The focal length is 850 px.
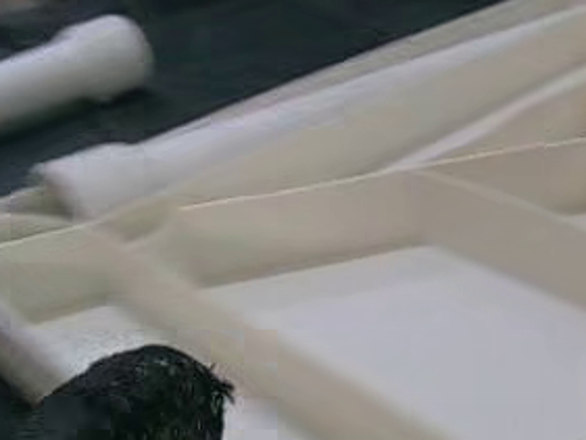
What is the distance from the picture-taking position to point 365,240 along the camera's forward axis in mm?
362

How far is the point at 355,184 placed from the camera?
14.32 inches

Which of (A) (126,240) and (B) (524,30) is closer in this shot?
(A) (126,240)

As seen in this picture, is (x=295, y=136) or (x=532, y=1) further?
(x=532, y=1)

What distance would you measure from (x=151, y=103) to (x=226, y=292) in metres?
0.248

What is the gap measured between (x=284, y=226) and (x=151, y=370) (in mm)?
269

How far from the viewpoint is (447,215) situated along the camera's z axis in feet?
1.158

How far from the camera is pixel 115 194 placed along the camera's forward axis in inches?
14.24

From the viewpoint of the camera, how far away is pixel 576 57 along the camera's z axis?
51.2 cm

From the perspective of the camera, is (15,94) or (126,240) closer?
(126,240)

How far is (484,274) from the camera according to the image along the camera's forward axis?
33.5 centimetres

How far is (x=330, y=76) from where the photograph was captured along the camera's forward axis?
1.525ft

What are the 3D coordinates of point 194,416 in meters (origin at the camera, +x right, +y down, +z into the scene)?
(-0.011, 0.022, 0.096)

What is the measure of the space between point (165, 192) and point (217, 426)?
268 mm

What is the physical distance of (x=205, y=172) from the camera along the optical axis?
0.382 metres

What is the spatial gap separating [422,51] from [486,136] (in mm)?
134

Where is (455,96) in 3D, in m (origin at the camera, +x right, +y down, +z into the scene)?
(0.089, -0.068, 0.463)

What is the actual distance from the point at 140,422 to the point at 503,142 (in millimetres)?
341

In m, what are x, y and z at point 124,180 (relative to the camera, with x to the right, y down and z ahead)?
(-0.069, -0.016, 0.368)

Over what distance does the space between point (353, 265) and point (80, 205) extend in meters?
0.113

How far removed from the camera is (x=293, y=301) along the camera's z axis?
13.33 inches
